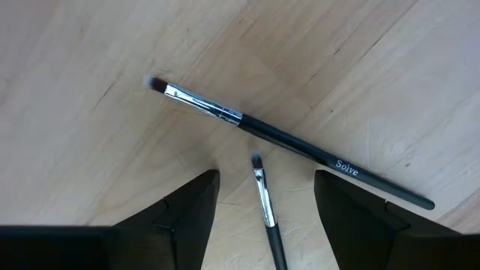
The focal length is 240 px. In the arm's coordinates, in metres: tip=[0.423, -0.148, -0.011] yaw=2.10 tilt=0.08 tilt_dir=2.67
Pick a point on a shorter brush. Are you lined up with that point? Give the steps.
Shorter brush: pixel (264, 202)
Spot straight below the gripper: (264, 179)
Offset right in the picture: about -0.001 m
Offset up in the picture: about -0.009 m
Picture right, in the arm's axes = (cos(yaw), sin(yaw)) = (cos(2.10), sin(2.10)) = (-0.505, 0.863)
Picture up, in the arm's axes = (-sin(yaw), cos(yaw)) = (-0.863, -0.505)
Move = offset right * picture right + offset up * picture up = -0.001 * (-0.505, 0.863) + (-0.009) * (-0.863, -0.505) = (0.008, 0.004) m
Goal = tip + move = (0.423, -0.148) + (0.008, 0.004) = (0.431, -0.144) m
Distance to move = sqrt(0.008^2 + 0.004^2) = 0.009 m
Lined up (within 0.02 m)? 0.009 < 0.02, so yes
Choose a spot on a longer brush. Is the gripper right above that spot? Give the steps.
Longer brush: pixel (292, 139)
Spot straight below the gripper: (264, 179)
Offset right in the picture: about 0.010 m
Offset up in the picture: about 0.021 m
Picture right, in the arm's axes = (cos(yaw), sin(yaw)) = (cos(2.10), sin(2.10)) = (-0.505, 0.863)
Picture up, in the arm's axes = (-sin(yaw), cos(yaw)) = (-0.863, -0.505)
Move = offset right * picture right + offset up * picture up = 0.010 * (-0.505, 0.863) + 0.021 * (-0.863, -0.505) = (-0.023, -0.002) m
Goal = tip + move = (0.423, -0.148) + (-0.023, -0.002) = (0.400, -0.150) m
Distance to move = sqrt((-0.023)^2 + (-0.002)^2) = 0.023 m
Lined up (within 0.02 m)? 0.023 >= 0.02, so no
